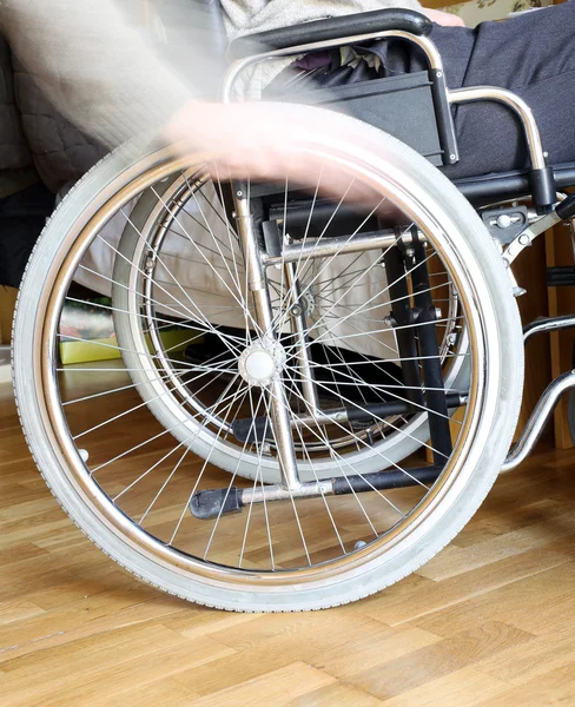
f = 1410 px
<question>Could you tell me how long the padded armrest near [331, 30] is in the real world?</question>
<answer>It's 0.23 m long.</answer>
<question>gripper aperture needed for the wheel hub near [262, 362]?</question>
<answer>Looks like 0.06 m.</answer>
